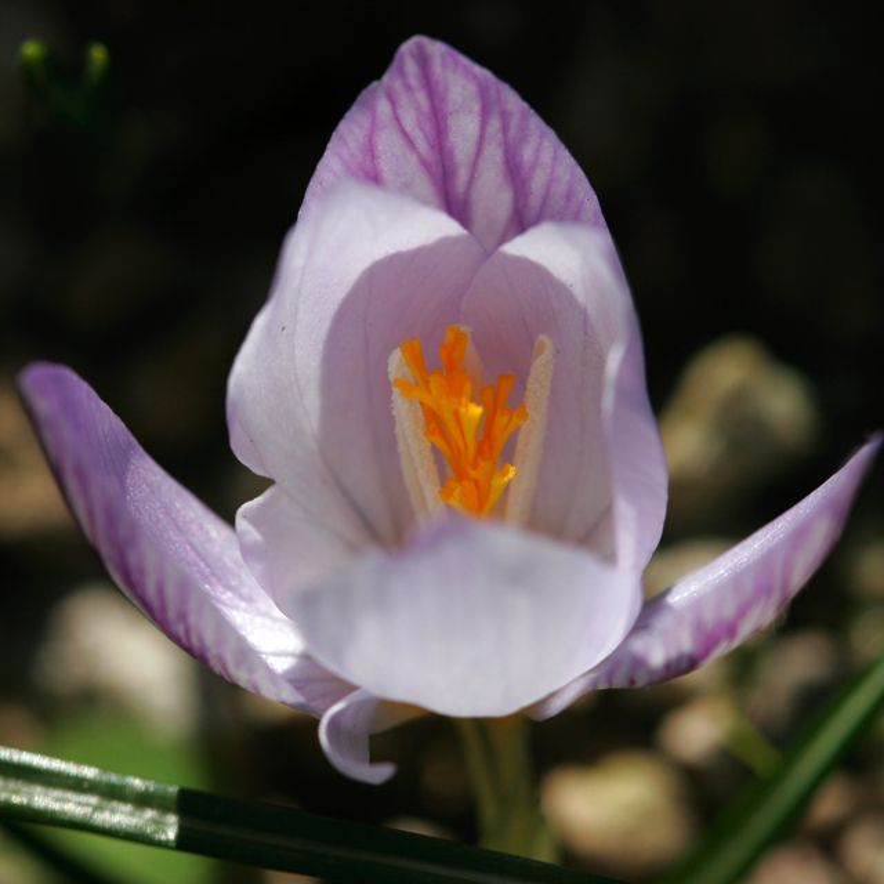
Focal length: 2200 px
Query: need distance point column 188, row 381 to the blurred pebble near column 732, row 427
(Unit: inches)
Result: 2.0in.
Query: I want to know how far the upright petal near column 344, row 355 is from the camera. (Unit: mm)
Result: 125mm.
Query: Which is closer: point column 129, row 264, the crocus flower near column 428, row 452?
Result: The crocus flower near column 428, row 452.
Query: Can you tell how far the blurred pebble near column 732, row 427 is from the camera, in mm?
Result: 186mm.
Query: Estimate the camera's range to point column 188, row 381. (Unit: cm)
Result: 20.1cm.
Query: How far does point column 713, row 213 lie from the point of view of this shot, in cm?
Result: 20.1cm.
